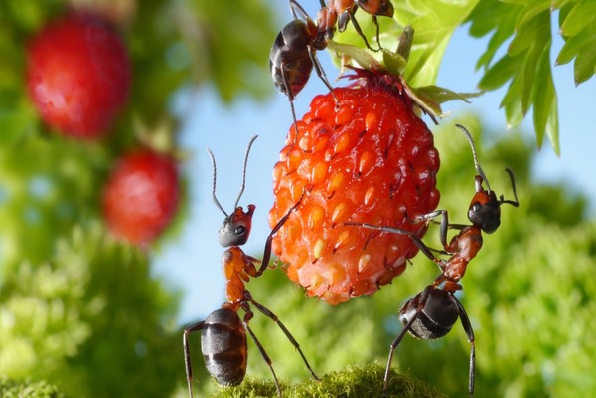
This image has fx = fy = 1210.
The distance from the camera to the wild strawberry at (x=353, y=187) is 5.6 cm.
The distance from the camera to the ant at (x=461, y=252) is 5.5 cm.
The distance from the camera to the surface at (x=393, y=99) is 5.9 cm.
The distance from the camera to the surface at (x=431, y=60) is 6.0 cm.
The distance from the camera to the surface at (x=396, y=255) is 5.6 cm.
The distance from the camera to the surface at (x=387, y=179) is 5.7 cm.
